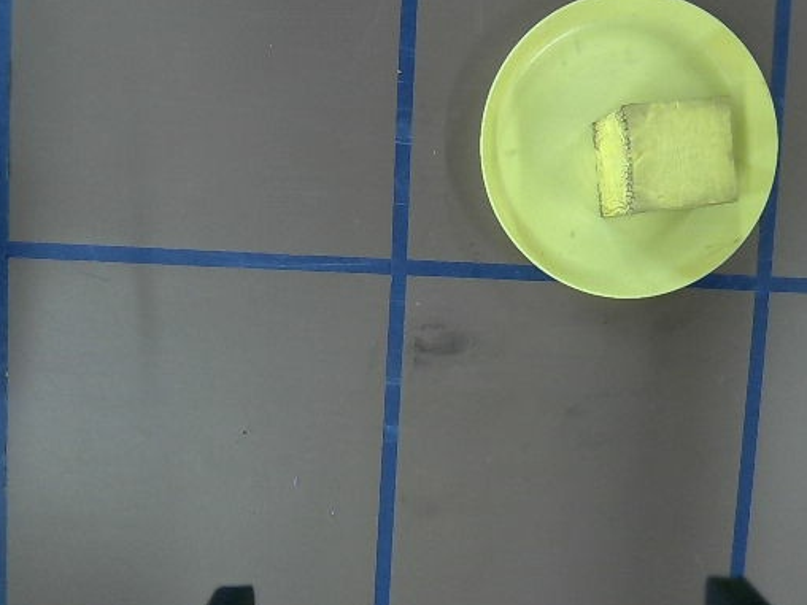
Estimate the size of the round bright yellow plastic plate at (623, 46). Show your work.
Physical size: about 18.3 cm
Edge pixels: (522, 250), (735, 37)
Apparent size = sqrt((735 - 522)^2 + (250 - 37)^2) = 301 px
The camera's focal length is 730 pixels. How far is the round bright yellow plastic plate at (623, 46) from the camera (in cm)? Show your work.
Distance from the camera = focal length * physical size / apparent size = 730 * 18.3 / 301 = 44.4 cm
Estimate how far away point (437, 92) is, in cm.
45.5
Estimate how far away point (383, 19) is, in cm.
44.9
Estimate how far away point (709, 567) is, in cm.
49.4
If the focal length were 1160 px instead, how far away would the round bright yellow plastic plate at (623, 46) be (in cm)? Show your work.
Distance from the camera = focal length * physical size / apparent size = 1160 * 18.3 / 301 = 70.5 cm
